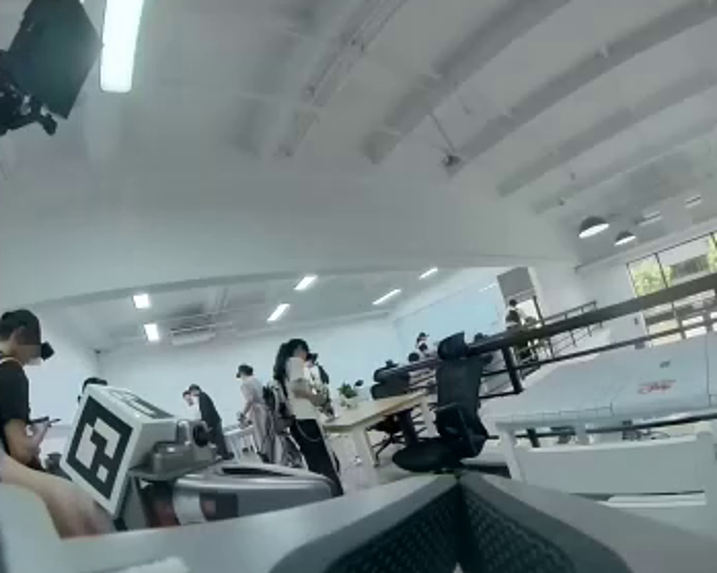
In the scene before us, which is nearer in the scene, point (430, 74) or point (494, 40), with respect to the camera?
point (494, 40)

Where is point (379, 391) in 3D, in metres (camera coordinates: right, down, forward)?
(0.191, 1.155, 3.355)

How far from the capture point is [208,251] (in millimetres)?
2661

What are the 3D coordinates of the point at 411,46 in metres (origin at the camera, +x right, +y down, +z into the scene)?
(0.340, -2.228, 2.543)

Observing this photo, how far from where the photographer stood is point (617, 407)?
26.27 inches

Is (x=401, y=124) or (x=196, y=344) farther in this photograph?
(x=196, y=344)

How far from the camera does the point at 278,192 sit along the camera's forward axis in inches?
127.59

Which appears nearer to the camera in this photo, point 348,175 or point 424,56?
point 424,56

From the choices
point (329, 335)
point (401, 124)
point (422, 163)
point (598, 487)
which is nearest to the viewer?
point (598, 487)

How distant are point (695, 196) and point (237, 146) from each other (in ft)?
24.636

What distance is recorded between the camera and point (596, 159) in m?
4.253

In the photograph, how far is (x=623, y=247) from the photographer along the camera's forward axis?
4830mm

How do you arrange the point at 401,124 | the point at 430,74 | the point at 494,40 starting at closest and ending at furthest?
the point at 494,40
the point at 430,74
the point at 401,124

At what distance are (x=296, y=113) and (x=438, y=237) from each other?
2290 mm

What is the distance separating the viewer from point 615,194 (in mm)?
4876

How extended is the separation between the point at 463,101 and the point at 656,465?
13.247 feet

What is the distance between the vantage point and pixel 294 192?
10.914ft

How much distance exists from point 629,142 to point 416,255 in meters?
4.279

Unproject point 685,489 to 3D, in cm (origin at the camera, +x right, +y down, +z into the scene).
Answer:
(48.5, 31.8, 23.9)

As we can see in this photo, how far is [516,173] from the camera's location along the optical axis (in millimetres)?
4858

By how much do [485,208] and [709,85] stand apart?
4034mm

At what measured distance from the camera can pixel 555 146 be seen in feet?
13.736

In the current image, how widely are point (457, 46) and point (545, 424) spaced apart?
3313 millimetres
